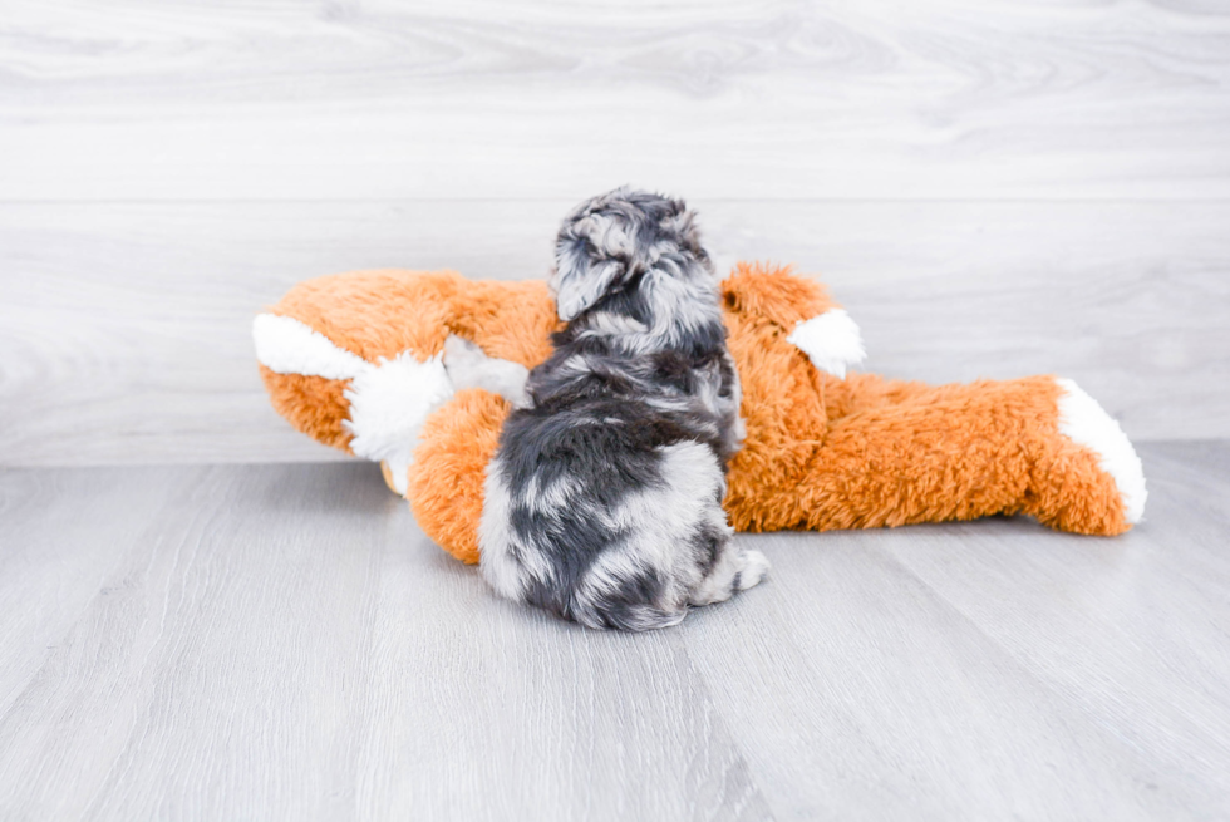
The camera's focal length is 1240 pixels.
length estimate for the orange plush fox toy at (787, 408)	56.0 cm
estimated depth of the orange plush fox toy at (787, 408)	77.7 cm
